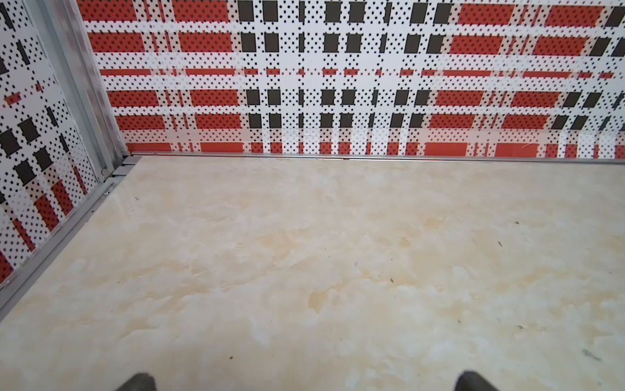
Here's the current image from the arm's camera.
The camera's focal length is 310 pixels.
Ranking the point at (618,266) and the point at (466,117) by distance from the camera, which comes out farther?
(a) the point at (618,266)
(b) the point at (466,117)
b
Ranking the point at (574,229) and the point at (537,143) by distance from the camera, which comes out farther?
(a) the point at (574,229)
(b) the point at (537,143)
b
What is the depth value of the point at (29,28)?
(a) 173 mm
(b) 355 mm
b
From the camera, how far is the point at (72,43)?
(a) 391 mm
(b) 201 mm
a
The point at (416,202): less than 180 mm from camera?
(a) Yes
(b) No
b
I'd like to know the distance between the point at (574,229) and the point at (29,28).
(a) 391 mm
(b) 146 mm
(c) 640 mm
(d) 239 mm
c
